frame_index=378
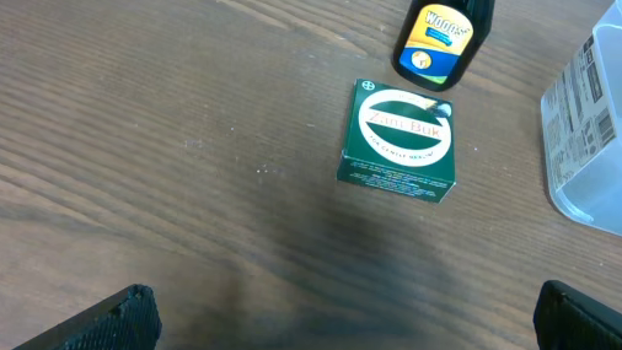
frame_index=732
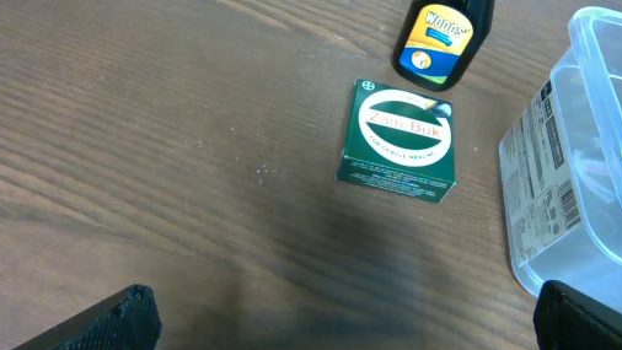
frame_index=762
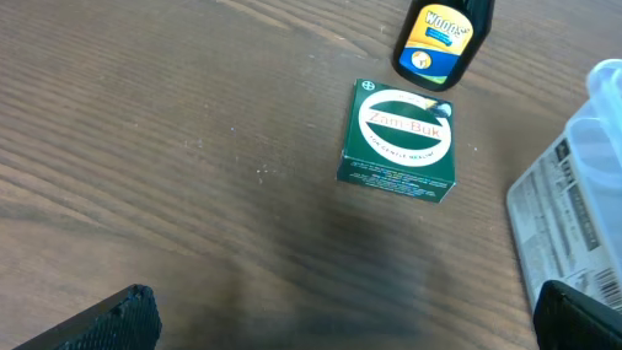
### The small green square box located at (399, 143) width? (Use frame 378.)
~6.4 cm

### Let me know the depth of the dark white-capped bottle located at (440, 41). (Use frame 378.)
~25.9 cm

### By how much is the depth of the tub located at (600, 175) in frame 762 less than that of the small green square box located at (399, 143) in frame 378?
6.3 cm

